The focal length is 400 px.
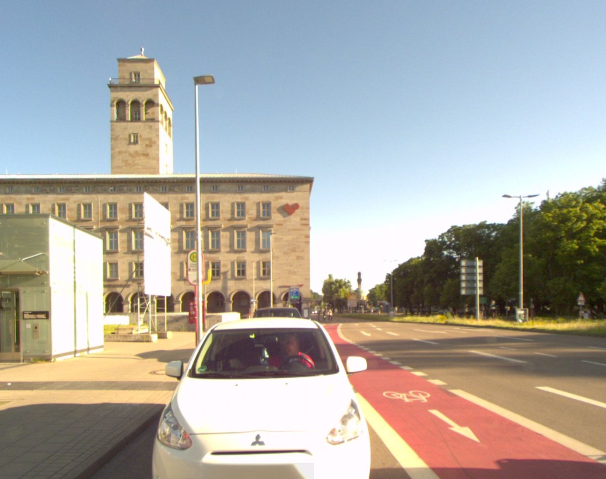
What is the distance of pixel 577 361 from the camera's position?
10759 mm

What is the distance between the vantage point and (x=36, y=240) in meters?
11.2

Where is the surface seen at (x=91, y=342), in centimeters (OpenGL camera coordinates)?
(-734, -353, -1314)

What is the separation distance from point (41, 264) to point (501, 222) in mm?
76790

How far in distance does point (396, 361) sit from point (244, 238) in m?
46.8

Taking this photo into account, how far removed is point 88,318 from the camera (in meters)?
13.1

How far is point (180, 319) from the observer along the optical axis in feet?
89.3

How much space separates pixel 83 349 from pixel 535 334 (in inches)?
804

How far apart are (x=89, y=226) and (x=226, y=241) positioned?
19043mm

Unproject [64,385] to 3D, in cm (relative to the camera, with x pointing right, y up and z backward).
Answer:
(-511, -309, -793)

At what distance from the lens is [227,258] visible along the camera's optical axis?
184 ft

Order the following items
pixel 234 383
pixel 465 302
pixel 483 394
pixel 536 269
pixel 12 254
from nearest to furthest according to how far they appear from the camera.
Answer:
pixel 234 383, pixel 483 394, pixel 12 254, pixel 536 269, pixel 465 302

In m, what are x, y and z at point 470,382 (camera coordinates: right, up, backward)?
(3.57, -3.07, -8.22)

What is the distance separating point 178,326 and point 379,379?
21391 mm

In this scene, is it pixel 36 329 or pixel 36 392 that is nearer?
pixel 36 392

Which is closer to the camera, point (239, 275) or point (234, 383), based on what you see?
point (234, 383)

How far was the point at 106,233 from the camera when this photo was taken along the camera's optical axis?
183 ft

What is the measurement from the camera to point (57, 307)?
1128 cm

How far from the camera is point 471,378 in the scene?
871 centimetres

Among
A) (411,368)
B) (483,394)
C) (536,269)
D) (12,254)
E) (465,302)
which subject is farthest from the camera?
(465,302)

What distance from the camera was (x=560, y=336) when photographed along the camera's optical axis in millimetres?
18517

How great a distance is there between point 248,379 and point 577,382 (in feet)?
24.4

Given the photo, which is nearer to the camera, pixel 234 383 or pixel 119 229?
pixel 234 383
